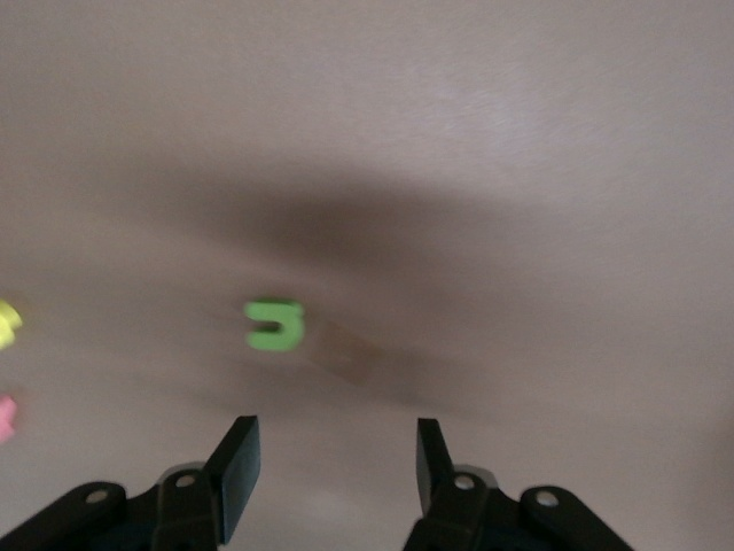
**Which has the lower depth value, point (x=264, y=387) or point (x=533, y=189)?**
Point (x=533, y=189).

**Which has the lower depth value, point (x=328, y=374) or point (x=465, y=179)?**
Point (x=465, y=179).

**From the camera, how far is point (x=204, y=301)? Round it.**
Around 22 cm.

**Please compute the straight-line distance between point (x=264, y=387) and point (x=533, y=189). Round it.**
Around 16 cm.

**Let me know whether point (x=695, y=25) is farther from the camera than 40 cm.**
No.

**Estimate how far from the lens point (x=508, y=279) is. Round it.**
Around 20 cm.

